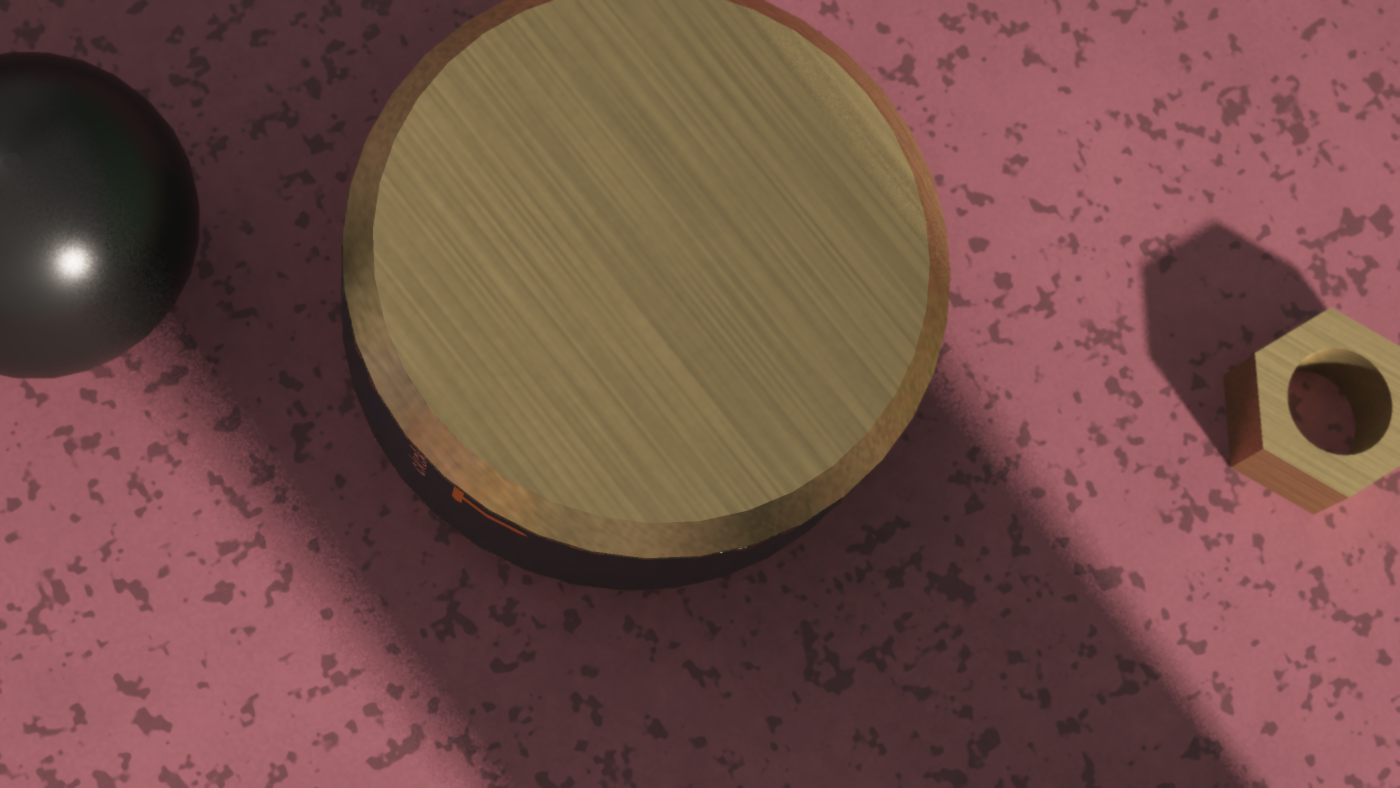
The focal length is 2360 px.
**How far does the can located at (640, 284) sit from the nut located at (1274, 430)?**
Around 10.2 centimeters

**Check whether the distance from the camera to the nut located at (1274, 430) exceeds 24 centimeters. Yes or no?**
Yes

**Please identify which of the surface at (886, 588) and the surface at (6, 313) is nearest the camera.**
The surface at (6, 313)

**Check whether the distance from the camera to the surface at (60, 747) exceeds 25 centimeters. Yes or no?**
Yes

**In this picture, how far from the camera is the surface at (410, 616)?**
Around 34.0 centimeters

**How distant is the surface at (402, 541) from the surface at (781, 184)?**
Around 7.6 centimeters

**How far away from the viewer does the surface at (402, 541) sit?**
Around 34.3 centimeters

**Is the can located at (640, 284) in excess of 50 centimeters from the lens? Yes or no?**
No

